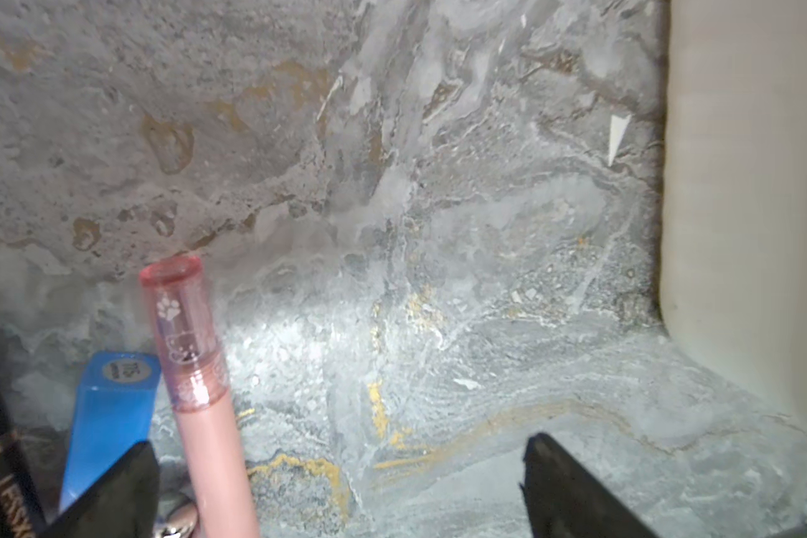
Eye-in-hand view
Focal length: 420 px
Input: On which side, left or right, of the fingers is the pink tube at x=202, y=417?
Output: Pretty sure it's left.
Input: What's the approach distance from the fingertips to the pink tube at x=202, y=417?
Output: That'd be 2.2 cm.
